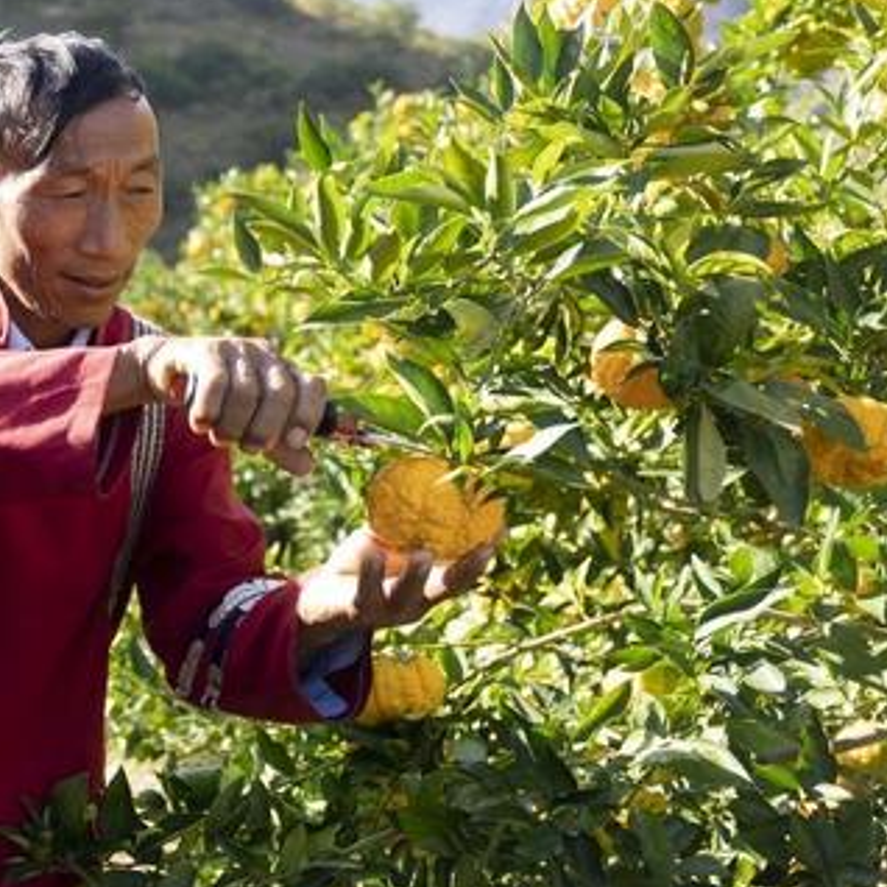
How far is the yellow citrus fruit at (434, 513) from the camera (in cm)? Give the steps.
Edge pixels: (365, 510), (504, 510)
Actual span ≈ 8.9 cm
Apparent span = 504 − 365 = 139 px
Focal length ≈ 1780 px
Depth = focal length × actual span / apparent span = 1780 × 8.9 / 139 = 114.0 cm
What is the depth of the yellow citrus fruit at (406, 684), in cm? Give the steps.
Edge pixels: (369, 688), (445, 688)
Actual span ≈ 6.1 cm
Apparent span = 445 − 369 = 76 px
Depth = focal length × actual span / apparent span = 1780 × 6.1 / 76 = 142.9 cm
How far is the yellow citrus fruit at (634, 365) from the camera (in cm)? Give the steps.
Edge pixels: (626, 323), (626, 409)
Actual span ≈ 5.5 cm
Apparent span = 409 − 323 = 86 px
Depth = focal length × actual span / apparent span = 1780 × 5.5 / 86 = 113.8 cm
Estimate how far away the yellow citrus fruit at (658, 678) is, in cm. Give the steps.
Edge pixels: (634, 680), (690, 680)
Actual span ≈ 4.6 cm
Apparent span = 690 − 634 = 56 px
Depth = focal length × actual span / apparent span = 1780 × 4.6 / 56 = 146.2 cm
